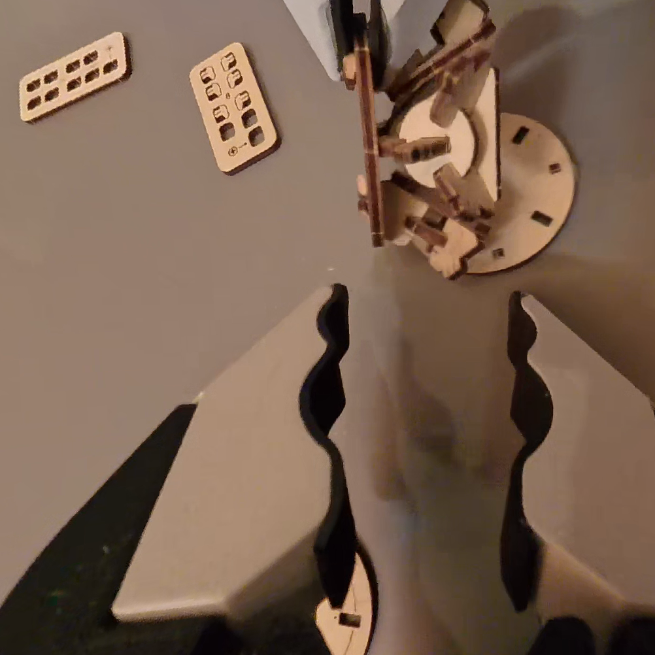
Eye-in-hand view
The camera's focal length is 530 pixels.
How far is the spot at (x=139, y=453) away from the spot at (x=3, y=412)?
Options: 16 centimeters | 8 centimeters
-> 16 centimeters
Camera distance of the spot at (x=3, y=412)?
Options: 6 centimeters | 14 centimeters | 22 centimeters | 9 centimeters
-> 22 centimeters
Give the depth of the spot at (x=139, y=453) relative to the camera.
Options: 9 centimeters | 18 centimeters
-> 9 centimeters
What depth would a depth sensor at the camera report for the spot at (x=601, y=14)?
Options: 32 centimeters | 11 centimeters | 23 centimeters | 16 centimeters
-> 16 centimeters
